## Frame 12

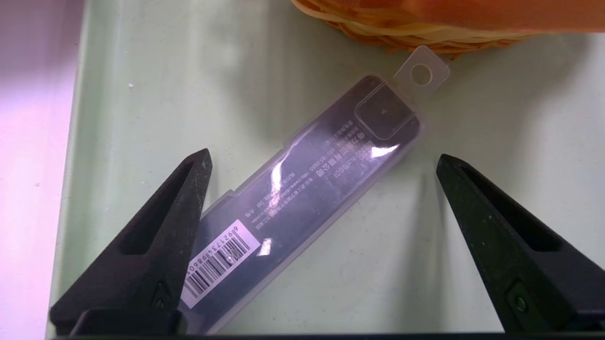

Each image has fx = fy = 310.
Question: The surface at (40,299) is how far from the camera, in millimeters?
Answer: It's 123 mm away.

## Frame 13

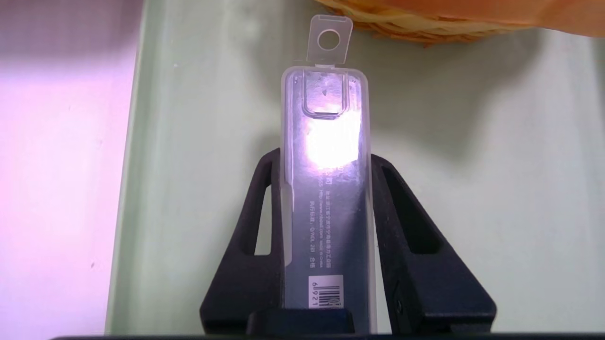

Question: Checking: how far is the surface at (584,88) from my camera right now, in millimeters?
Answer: It's about 175 mm away.

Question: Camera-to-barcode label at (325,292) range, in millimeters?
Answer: Somewhere near 119 mm.

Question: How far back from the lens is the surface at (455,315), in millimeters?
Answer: About 71 mm from the camera.

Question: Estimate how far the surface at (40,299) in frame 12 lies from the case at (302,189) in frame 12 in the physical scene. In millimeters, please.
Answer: Estimated: 117 mm.

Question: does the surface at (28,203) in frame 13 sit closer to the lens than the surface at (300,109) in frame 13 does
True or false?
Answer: False

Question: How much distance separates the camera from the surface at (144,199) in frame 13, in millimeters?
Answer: Somewhere near 162 mm.

